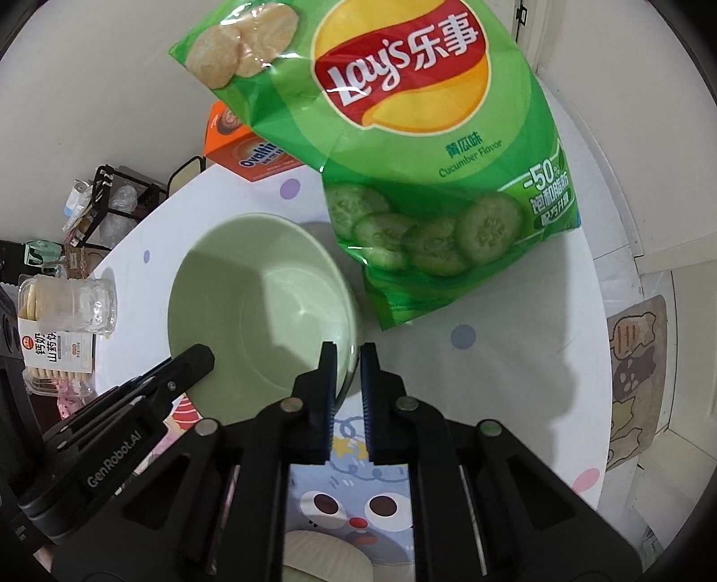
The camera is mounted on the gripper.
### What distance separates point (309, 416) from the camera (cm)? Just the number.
7.3

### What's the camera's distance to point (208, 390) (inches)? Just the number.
5.3

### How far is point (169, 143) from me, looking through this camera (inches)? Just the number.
27.9

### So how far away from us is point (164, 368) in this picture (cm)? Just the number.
11.3

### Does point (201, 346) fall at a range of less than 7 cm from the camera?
no

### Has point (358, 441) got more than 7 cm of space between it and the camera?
yes

